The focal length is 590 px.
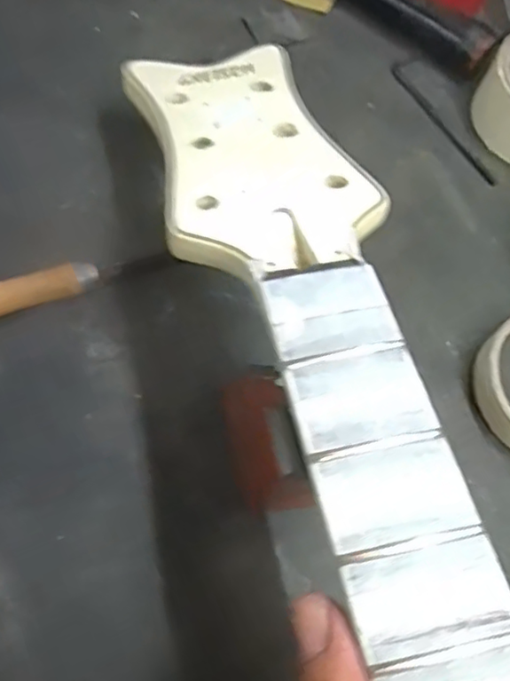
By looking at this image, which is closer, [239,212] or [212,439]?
[239,212]

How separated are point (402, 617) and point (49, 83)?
0.364 meters

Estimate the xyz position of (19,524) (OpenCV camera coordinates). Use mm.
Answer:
(-111, 87, 267)

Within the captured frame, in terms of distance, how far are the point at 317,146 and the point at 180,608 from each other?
8.71 inches

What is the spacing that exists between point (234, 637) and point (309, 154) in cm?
21.9

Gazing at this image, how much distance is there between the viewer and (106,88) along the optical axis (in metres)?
0.380

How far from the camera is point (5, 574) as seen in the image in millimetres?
258

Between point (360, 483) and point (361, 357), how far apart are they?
0.145 ft

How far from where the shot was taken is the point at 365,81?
0.413 metres

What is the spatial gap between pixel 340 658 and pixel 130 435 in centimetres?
15.7

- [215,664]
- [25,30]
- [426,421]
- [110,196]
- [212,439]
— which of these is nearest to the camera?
[426,421]

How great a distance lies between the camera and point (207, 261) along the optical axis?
0.809ft

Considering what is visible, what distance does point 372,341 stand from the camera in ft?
0.703

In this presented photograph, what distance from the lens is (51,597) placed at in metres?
0.257

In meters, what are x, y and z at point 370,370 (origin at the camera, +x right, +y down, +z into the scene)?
(0.039, 0.010, 0.208)

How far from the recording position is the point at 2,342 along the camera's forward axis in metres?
0.299

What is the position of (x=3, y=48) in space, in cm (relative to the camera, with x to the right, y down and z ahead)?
(-16.6, -19.2, 38.2)

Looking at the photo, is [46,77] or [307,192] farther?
[46,77]

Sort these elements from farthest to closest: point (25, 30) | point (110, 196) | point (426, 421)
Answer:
1. point (25, 30)
2. point (110, 196)
3. point (426, 421)

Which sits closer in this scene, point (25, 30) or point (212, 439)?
point (212, 439)

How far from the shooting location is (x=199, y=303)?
0.328m

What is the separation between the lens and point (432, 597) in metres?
0.177

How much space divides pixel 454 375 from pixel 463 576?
16.3cm
